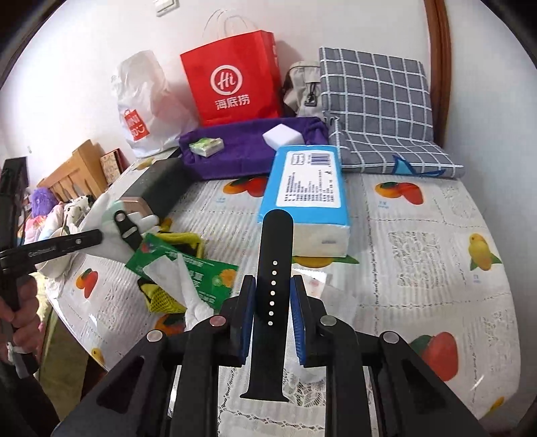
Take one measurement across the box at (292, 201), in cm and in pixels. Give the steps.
Physical size ≈ 8.6 cm
Opposite edges: (262, 201), (345, 201)
Size in the image = 345 - 262 = 83 px
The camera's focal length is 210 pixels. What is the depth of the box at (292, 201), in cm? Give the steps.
Depth = focal length * physical size / size in the image = 210 * 8.6 / 83 = 21.8 cm
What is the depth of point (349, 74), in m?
0.326
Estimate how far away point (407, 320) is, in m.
0.156
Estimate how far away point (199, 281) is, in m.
0.206
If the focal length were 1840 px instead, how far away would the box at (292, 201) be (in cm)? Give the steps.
Depth = focal length * physical size / size in the image = 1840 * 8.6 / 83 = 190.7 cm
